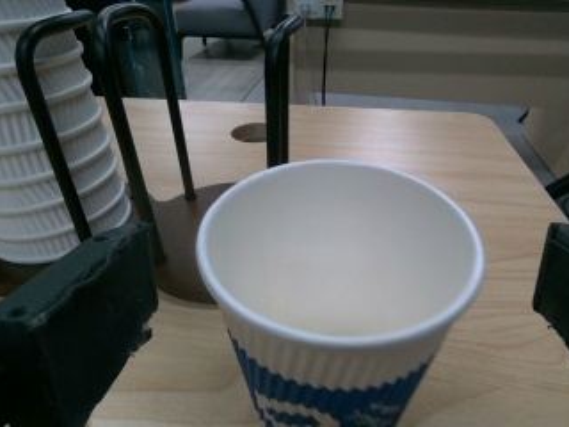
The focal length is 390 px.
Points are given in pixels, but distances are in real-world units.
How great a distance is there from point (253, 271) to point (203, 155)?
236 millimetres

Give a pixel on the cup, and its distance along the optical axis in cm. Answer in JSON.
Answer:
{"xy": [340, 267], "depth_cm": 15.1}

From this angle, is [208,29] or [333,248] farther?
[208,29]

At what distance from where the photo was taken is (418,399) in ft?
0.52

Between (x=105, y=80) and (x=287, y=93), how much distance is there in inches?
2.90

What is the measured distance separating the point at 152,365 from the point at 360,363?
4.96 inches

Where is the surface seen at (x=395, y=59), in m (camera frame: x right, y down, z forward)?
(0.410, -0.566, 1.391)

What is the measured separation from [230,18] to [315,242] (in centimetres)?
323.6

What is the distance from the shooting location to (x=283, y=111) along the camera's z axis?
0.563 feet

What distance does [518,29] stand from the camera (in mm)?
1263

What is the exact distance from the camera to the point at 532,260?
22.7 cm

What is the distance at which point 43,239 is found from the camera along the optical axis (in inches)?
8.37

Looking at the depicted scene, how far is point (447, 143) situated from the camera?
0.37 meters

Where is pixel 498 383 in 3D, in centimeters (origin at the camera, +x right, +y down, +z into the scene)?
(9.5, 7.5, 16.4)

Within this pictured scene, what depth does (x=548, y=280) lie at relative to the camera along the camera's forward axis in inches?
3.13

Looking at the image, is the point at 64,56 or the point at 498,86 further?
the point at 498,86

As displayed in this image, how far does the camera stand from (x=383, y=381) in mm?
92

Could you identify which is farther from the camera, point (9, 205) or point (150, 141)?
point (150, 141)
